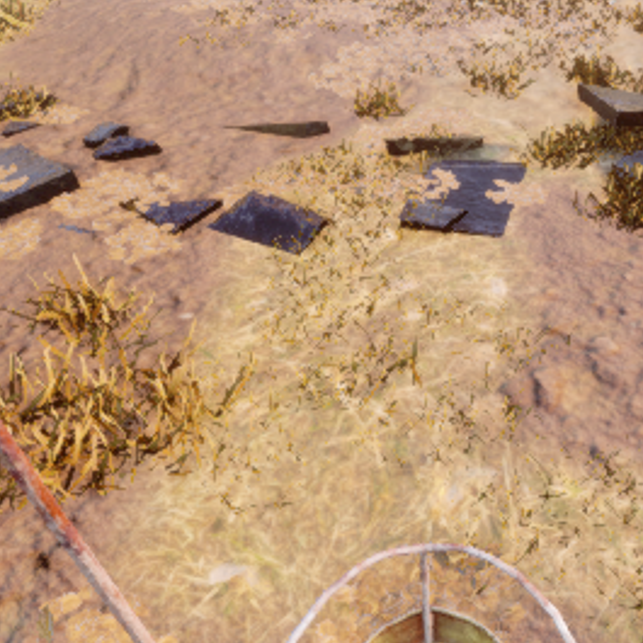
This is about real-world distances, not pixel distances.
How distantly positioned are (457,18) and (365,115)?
366cm

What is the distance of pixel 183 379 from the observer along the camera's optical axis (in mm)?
6506

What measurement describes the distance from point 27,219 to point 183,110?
3102 millimetres

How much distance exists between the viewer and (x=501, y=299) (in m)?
6.78

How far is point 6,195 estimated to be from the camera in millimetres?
9083

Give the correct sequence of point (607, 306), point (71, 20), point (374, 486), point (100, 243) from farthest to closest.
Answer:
point (71, 20) → point (100, 243) → point (607, 306) → point (374, 486)

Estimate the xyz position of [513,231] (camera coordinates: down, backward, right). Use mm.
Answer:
(-916, -7629, 1945)

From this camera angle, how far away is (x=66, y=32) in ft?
47.2

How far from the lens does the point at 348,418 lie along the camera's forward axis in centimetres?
592

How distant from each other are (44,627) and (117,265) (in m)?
3.71

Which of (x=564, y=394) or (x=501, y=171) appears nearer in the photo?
(x=564, y=394)

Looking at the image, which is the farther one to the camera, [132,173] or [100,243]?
[132,173]

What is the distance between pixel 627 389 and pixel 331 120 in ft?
19.8

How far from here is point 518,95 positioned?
1023 cm

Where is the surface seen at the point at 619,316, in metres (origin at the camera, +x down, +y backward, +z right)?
(-0.04, -6.37, 2.55)

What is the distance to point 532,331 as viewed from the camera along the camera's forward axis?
21.0 feet

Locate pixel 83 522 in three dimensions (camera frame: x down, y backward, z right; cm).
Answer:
(120, -558, -143)

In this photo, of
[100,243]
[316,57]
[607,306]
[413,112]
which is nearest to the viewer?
[607,306]

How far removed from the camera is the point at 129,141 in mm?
9988

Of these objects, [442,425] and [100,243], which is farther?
[100,243]

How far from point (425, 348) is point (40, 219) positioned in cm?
473

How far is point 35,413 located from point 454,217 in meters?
4.00

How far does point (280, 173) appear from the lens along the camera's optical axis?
9.11 metres
